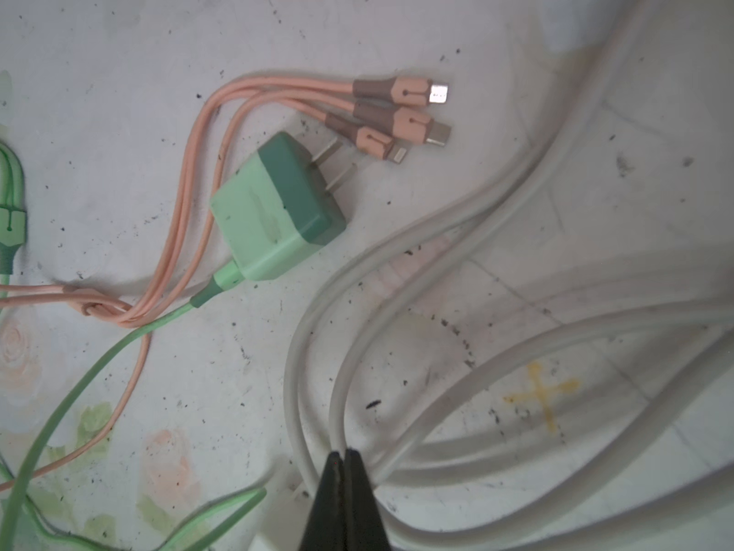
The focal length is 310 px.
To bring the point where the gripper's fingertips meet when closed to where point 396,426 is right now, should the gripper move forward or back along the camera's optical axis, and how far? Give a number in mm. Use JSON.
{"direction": "forward", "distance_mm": 44}

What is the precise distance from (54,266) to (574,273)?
28.8 centimetres

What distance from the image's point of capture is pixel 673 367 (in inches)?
4.43

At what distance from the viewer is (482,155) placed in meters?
0.126

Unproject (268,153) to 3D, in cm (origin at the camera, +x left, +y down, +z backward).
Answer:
(3.9, -4.4, -12.0)

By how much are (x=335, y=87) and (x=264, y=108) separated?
38 mm

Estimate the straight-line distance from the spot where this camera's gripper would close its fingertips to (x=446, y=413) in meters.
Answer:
0.054

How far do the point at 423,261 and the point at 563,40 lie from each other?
87 mm

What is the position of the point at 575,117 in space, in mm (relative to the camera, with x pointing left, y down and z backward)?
(-73, -52, -118)

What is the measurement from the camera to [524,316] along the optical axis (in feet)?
0.403

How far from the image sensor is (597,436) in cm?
11.8

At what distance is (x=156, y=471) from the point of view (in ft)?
0.553

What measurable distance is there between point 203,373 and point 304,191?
0.366 ft

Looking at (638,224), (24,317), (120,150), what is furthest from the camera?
(24,317)

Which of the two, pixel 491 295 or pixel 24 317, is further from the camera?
pixel 24 317

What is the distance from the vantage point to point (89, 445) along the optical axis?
0.576ft

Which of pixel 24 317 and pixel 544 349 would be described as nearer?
pixel 544 349

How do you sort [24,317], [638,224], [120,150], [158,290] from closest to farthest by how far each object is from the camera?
[638,224], [158,290], [120,150], [24,317]

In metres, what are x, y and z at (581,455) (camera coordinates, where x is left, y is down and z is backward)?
(-0.080, 0.063, -0.119)

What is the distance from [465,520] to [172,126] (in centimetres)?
22.8

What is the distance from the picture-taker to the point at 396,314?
0.134m

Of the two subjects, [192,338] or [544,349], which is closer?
[544,349]

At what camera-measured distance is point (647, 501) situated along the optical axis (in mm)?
114

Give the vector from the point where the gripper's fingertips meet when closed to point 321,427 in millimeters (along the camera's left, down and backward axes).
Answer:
(14, 13, -53)

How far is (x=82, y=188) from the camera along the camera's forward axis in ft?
0.586

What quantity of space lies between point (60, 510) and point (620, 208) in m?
0.358

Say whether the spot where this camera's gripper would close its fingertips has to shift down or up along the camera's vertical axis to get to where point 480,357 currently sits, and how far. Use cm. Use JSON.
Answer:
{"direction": "up", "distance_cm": 2.4}
